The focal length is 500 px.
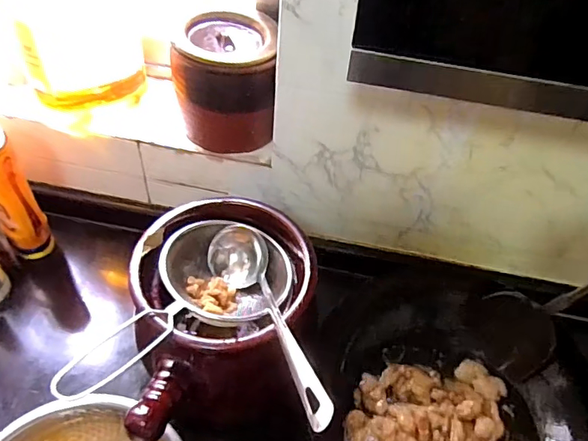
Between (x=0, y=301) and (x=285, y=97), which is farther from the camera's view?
(x=0, y=301)

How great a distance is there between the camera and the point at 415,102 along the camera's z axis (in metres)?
0.565

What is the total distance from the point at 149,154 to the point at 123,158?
0.043 metres

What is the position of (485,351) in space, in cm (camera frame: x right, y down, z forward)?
(24.0, 16.5, 61.9)

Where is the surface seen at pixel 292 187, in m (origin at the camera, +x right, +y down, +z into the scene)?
(-0.002, -0.046, 0.695)

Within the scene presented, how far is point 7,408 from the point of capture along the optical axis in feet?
2.019

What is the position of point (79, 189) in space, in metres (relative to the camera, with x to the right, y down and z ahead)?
(-0.328, -0.047, 0.759)

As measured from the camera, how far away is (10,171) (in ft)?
2.063

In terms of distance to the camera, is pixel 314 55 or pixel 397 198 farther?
pixel 397 198

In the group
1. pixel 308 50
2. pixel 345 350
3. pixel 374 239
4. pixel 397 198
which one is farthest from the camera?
pixel 374 239

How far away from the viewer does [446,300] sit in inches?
24.98

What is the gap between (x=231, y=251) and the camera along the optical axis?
57.4 centimetres

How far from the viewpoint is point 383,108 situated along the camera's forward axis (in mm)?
574

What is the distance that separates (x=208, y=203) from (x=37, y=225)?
311mm

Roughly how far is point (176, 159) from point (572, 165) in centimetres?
50.8

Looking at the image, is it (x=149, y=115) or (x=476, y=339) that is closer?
(x=476, y=339)

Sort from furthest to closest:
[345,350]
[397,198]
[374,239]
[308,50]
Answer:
[374,239], [397,198], [345,350], [308,50]

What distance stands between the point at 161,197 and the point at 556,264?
1.983ft

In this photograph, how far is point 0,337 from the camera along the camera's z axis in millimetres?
723

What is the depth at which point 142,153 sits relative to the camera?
27.59 inches

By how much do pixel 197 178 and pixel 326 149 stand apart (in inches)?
8.18

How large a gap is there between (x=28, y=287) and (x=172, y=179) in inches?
10.88

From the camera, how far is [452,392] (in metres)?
0.592
